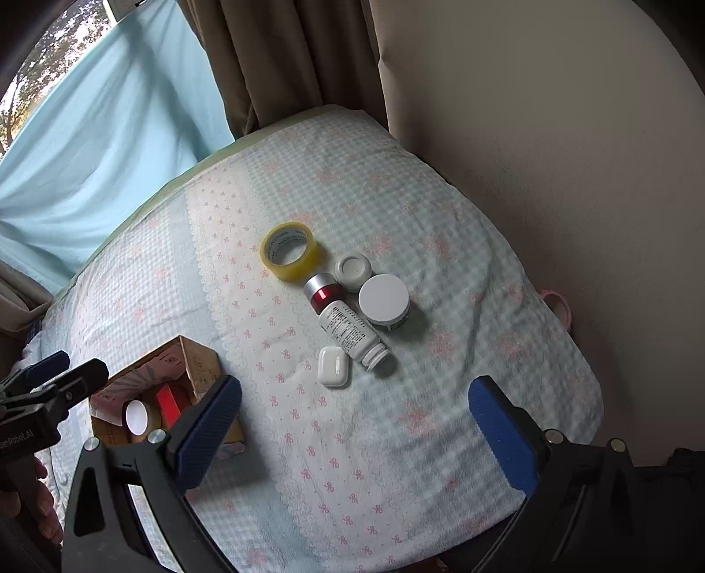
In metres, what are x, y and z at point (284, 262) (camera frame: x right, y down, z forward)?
(-0.120, -0.070, 0.465)

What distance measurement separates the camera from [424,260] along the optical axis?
16.64 inches

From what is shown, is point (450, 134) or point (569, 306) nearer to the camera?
point (569, 306)

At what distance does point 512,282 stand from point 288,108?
2.559 ft

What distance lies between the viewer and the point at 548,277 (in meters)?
0.48

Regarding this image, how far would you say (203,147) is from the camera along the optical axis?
0.79 metres

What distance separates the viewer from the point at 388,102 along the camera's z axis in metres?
0.71

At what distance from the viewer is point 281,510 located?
307 mm

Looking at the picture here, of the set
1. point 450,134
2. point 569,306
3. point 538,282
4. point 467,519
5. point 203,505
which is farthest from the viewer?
point 450,134

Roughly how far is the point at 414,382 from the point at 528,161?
472 millimetres

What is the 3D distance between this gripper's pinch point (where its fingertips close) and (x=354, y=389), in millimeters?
256

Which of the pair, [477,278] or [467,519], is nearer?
[467,519]

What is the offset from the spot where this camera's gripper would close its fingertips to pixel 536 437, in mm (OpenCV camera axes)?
(57, 6, -67)

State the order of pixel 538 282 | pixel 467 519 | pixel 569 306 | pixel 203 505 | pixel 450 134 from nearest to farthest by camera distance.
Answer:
1. pixel 467 519
2. pixel 203 505
3. pixel 569 306
4. pixel 538 282
5. pixel 450 134

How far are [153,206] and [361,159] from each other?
0.61 m

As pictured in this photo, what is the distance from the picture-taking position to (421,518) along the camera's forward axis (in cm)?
27.6

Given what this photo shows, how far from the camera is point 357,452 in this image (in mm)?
333

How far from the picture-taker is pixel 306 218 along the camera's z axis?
0.49m

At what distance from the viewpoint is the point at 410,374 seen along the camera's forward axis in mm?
364

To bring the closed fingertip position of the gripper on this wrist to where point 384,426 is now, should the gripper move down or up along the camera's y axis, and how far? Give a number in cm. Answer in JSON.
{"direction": "down", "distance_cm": 13.3}

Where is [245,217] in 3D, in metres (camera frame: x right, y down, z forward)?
(-0.227, -0.179, 0.518)

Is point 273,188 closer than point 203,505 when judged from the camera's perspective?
No

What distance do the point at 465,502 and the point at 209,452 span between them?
367mm

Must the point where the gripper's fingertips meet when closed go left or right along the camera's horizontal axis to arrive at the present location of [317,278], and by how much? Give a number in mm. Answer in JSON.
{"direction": "left", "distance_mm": 54}

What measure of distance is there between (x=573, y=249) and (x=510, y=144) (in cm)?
24.7

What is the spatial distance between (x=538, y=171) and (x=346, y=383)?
20.56 inches

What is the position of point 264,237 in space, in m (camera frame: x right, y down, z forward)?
(-0.169, -0.125, 0.489)
